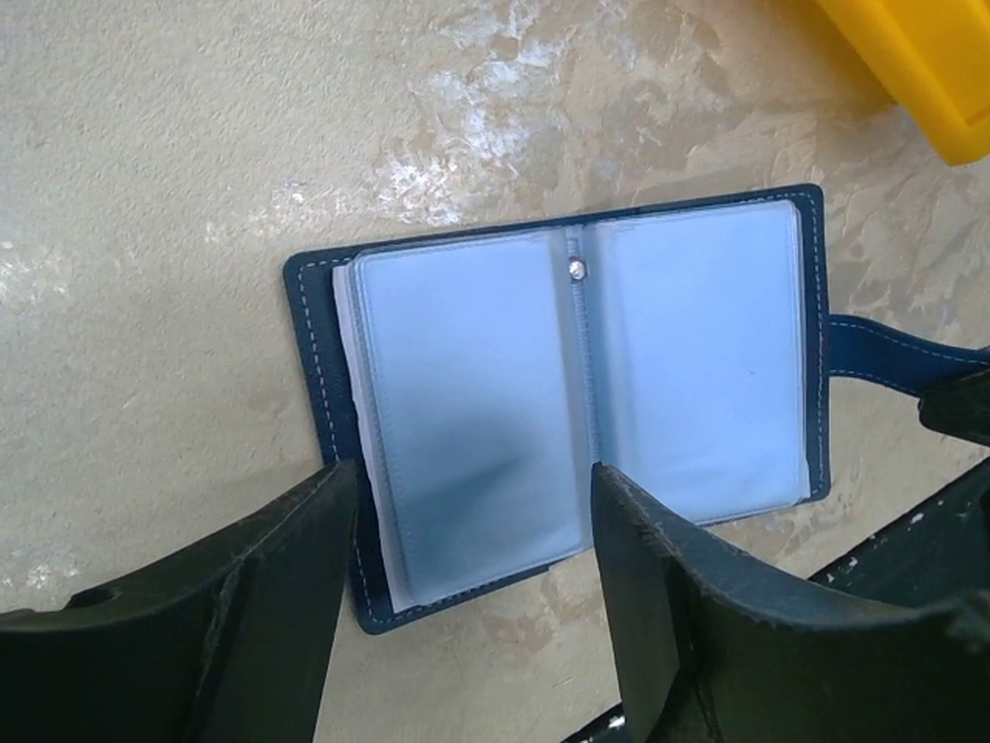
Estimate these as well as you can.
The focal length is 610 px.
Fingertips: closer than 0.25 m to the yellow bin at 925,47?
Yes

